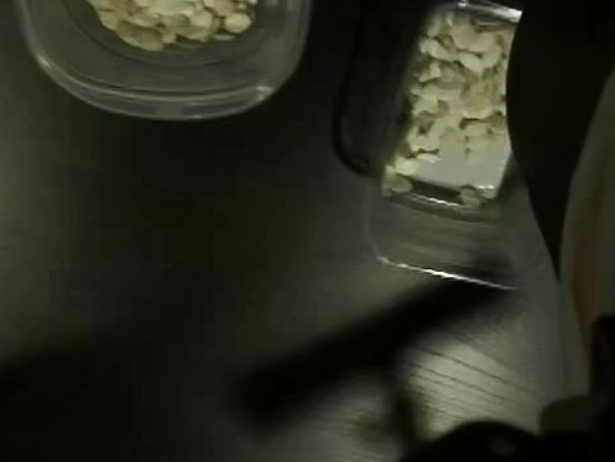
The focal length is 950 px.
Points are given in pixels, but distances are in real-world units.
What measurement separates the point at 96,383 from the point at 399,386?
0.736 feet

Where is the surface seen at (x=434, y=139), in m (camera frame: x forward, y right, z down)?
(0.643, 0.087, -0.063)

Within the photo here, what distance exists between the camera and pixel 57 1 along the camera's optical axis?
0.582 metres

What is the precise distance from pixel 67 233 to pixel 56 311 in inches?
2.37

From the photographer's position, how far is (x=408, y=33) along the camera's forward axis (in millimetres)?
636

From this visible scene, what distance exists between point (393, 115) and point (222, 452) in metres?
0.301

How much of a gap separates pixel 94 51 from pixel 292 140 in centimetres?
13.9

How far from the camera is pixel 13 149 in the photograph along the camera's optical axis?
0.663m

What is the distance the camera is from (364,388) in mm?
737

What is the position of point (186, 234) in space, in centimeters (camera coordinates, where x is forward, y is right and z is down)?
(68.8, -8.2, 0.3)

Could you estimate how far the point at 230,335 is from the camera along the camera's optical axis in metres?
0.716

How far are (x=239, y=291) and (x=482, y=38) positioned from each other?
25.4 centimetres

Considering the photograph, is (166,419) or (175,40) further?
(166,419)

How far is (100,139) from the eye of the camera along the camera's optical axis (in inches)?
26.09

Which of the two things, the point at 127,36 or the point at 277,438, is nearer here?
the point at 127,36

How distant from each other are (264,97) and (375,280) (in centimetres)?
17.7

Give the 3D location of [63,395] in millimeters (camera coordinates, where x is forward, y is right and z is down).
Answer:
(728, -175, 121)

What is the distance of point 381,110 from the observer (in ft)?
2.148

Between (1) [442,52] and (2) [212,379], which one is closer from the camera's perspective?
(1) [442,52]

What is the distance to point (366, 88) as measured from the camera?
0.651 meters

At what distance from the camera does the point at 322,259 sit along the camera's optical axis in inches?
27.42
